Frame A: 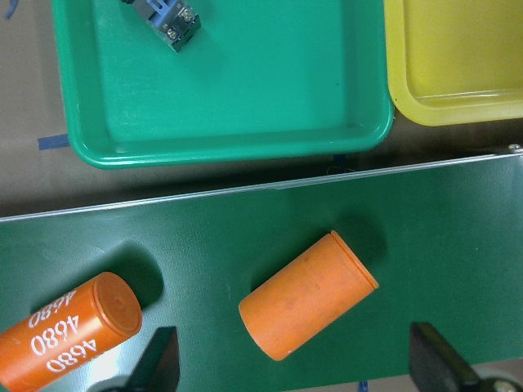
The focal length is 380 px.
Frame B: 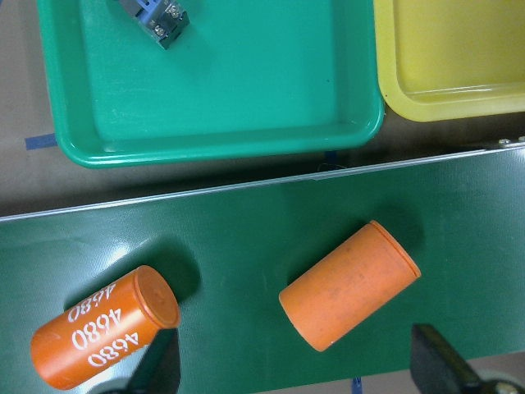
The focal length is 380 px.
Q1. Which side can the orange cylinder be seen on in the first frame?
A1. Left.

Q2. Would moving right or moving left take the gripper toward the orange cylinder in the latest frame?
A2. Left.

